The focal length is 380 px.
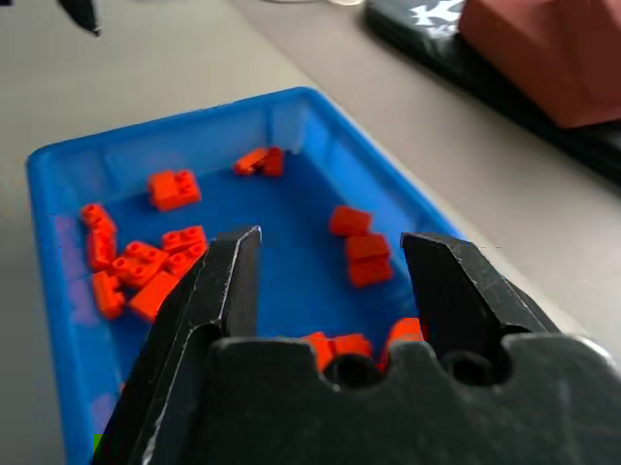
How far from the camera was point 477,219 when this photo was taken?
1.067 ft

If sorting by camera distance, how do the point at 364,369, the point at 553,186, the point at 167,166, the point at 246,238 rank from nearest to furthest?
the point at 364,369 → the point at 246,238 → the point at 167,166 → the point at 553,186

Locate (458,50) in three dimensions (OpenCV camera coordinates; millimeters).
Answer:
(186, -221, 465)

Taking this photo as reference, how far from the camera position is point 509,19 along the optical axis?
0.395 meters

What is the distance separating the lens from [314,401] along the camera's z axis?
53 millimetres

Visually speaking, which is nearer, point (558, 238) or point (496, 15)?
point (558, 238)

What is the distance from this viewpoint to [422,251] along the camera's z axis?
0.310 feet

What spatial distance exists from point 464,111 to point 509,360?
433mm

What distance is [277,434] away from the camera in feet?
0.161

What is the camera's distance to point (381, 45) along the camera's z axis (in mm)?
523

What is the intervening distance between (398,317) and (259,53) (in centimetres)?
38.3

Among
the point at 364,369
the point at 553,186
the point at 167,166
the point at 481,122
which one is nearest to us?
the point at 364,369

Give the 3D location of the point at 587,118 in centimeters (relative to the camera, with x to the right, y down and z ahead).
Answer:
(27.6, -11.1, 37.2)

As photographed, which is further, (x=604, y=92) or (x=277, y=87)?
(x=277, y=87)

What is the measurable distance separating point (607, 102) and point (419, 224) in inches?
9.88

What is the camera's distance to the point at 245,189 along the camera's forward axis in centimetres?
31.9

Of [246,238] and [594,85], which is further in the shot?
[594,85]

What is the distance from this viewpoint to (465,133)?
0.412m

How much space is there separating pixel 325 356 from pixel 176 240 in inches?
5.12

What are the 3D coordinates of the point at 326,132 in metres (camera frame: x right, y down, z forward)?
(0.017, -0.082, 0.317)

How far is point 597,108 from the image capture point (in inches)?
14.18

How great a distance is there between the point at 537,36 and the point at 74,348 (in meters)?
0.463

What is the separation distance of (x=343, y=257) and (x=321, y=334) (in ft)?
0.218
